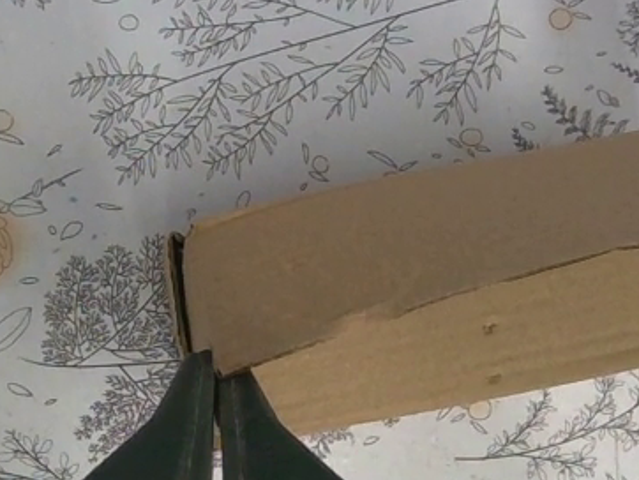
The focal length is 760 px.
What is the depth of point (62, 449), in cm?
25.9
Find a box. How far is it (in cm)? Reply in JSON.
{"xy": [458, 285], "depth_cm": 14.5}
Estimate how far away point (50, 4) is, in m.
0.259
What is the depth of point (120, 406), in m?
0.261
